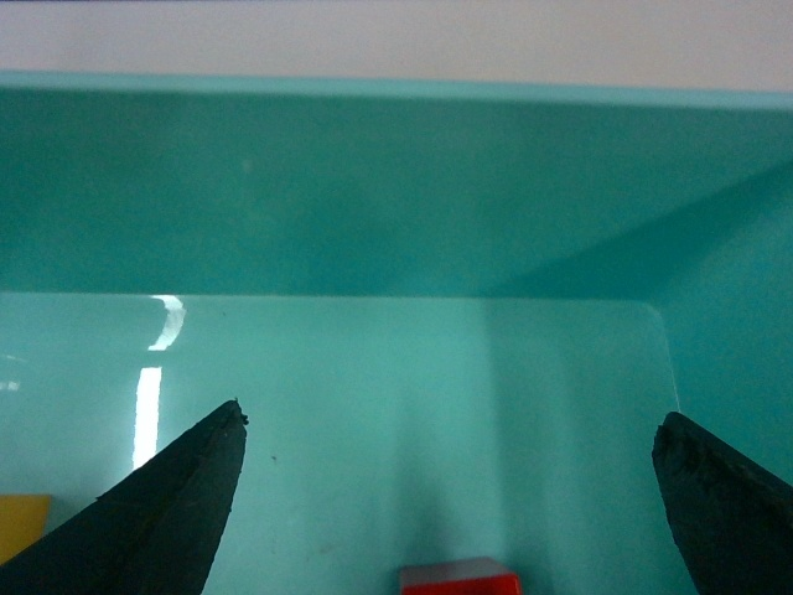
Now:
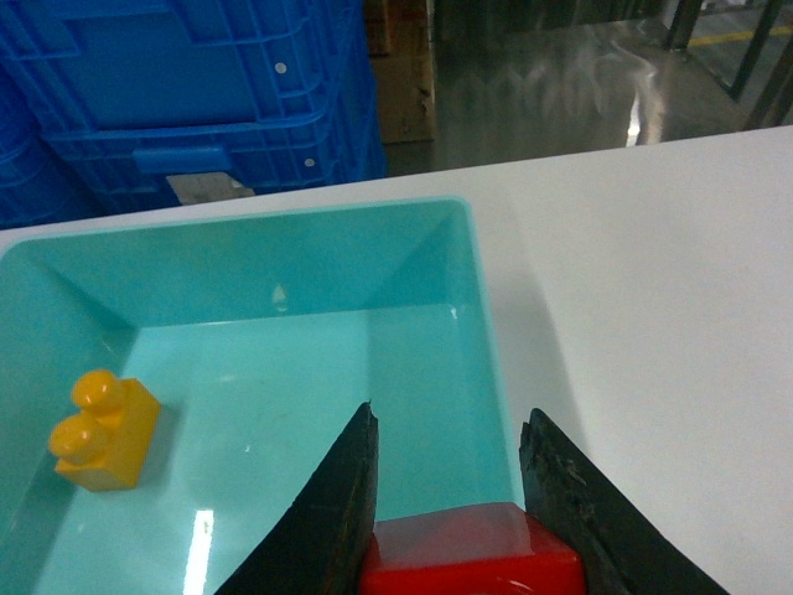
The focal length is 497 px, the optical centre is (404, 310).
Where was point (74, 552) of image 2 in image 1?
out of view
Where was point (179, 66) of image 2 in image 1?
out of view
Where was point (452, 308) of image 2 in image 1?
[660, 314]
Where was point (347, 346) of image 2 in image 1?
[451, 382]
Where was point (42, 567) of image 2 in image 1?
out of view
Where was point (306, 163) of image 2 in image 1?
out of view
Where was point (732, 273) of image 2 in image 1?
out of view
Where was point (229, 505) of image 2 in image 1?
out of view
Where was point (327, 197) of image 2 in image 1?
[374, 23]
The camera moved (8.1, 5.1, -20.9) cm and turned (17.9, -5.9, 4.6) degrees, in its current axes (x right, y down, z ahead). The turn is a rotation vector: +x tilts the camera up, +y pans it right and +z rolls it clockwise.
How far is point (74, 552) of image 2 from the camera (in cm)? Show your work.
Same point in image 1: out of view, so can't triangulate
Estimated depth: about 29.4 cm
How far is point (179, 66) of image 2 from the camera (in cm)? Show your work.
Same point in image 1: out of view, so can't triangulate
Estimated depth: about 46.6 cm
